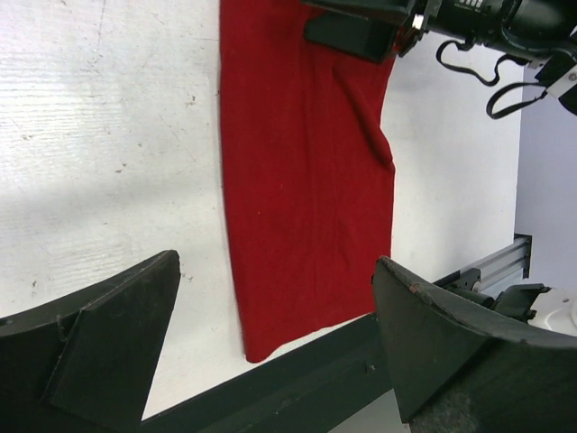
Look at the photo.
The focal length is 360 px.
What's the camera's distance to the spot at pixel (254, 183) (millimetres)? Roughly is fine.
Around 333 mm
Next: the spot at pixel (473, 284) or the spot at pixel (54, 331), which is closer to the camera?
The spot at pixel (54, 331)
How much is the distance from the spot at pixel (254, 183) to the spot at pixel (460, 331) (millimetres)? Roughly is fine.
Around 275 mm
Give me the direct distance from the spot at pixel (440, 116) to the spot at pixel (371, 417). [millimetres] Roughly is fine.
Around 434 mm
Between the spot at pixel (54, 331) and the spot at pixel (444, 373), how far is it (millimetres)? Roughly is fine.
Around 85 mm
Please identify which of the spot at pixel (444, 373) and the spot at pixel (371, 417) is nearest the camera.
The spot at pixel (444, 373)
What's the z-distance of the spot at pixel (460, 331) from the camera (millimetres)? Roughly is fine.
Around 73 mm
